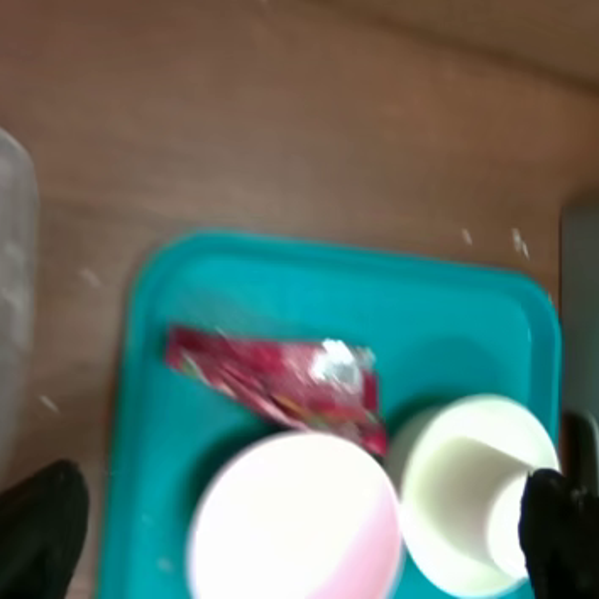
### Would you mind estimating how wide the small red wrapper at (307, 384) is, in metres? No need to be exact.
Just about 0.05m.

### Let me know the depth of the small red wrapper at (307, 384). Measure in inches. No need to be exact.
Approximately 13in.

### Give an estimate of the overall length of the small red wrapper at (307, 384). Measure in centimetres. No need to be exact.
13cm, roughly.

